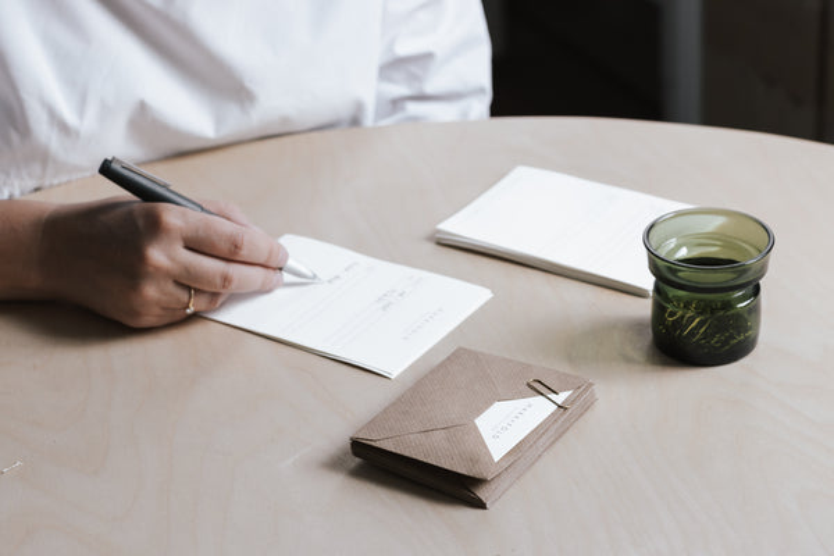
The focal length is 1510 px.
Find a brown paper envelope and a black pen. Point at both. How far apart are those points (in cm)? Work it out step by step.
Brown paper envelope: at (473, 484), depth ≈ 66.7 cm
Black pen: at (171, 196), depth ≈ 83.0 cm
Offset across the image ≈ 21.0 cm
Depth offset = 83.0 - 66.7 = 16.3 cm
Distance = √(offset across the image² + depth offset²) = √(21.0² + 16.3²) = 26.6 cm
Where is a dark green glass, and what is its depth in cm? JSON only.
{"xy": [706, 282], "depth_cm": 71.3}
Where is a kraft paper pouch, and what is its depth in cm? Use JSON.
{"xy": [456, 434], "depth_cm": 68.7}
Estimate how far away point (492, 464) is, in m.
0.668
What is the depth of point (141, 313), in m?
0.801
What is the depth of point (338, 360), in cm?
77.0
